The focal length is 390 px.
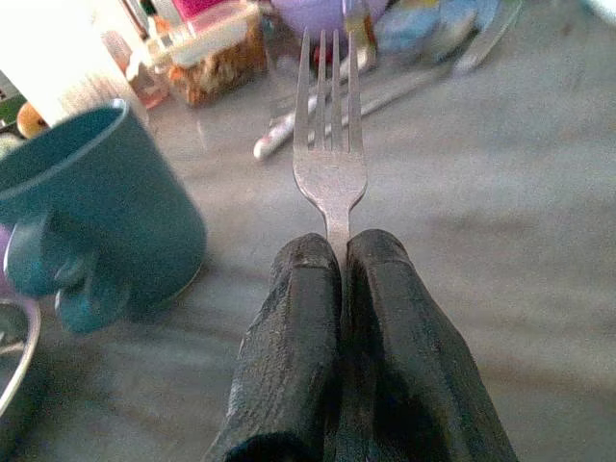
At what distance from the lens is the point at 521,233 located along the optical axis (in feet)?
0.544

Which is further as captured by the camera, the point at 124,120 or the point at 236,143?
the point at 236,143

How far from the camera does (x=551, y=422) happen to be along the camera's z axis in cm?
11.4

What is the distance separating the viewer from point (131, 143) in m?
0.174

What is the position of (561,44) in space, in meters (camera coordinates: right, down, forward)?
(0.176, -0.126, 0.265)

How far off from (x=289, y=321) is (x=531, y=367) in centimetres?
10.6

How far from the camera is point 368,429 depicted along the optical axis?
70 mm

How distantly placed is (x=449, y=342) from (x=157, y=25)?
0.609 meters

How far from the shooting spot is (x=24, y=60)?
331 mm

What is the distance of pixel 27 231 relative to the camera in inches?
5.73

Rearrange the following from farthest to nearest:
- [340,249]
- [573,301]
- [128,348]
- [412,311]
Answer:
1. [128,348]
2. [573,301]
3. [340,249]
4. [412,311]

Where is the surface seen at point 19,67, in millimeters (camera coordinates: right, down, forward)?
(-250, -138, 333)

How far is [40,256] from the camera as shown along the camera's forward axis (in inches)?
5.65

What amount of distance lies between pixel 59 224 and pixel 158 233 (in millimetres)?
43

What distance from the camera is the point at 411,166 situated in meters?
0.227

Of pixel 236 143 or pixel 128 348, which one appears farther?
pixel 236 143

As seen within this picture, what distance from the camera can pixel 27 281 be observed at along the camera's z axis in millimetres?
143

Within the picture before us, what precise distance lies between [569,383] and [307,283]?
4.06 inches

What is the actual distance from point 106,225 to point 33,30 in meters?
0.269

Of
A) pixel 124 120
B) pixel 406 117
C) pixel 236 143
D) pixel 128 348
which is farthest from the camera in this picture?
pixel 236 143

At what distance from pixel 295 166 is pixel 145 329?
0.139 metres

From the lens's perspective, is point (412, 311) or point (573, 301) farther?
point (573, 301)

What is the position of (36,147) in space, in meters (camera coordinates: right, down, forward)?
(-0.140, -0.041, 0.198)
